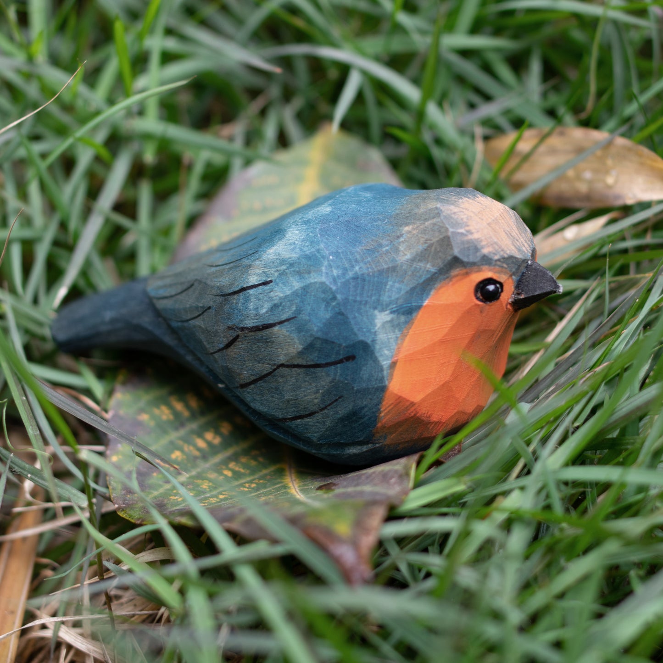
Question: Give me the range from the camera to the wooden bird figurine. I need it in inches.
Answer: 6.6 inches

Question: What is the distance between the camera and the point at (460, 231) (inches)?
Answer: 6.7 inches

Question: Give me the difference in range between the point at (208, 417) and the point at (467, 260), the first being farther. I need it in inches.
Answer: 1.3 inches

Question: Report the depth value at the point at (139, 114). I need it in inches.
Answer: 9.9 inches

